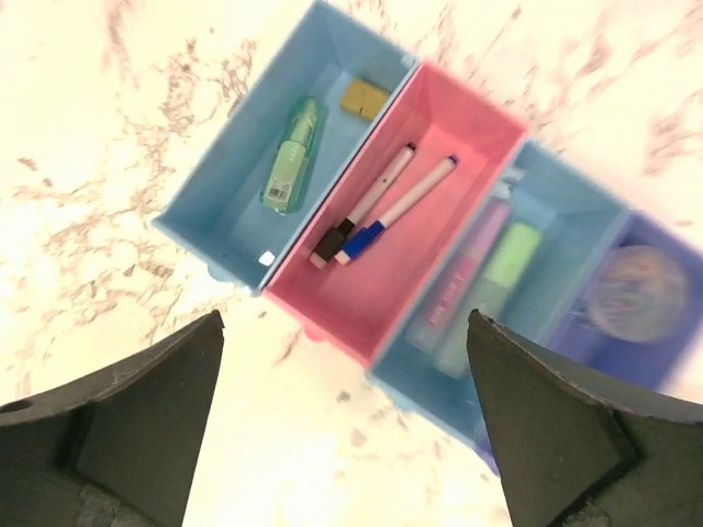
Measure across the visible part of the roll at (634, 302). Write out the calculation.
Real size ~ 5.8 cm
Opposite edges: (617, 338), (661, 252)
Size in the image = sqrt((661 - 617)**2 + (338 - 252)**2) = 97 px
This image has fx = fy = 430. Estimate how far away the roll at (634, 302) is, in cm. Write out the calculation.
Distance from the camera = focal length * real size / size in the image = 430 * 5.8 / 97 = 25.7 cm
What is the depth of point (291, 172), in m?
0.301
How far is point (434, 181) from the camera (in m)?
0.311
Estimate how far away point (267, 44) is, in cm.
32.3
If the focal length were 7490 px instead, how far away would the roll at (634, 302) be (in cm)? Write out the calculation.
Distance from the camera = focal length * real size / size in the image = 7490 * 5.8 / 97 = 447.9 cm
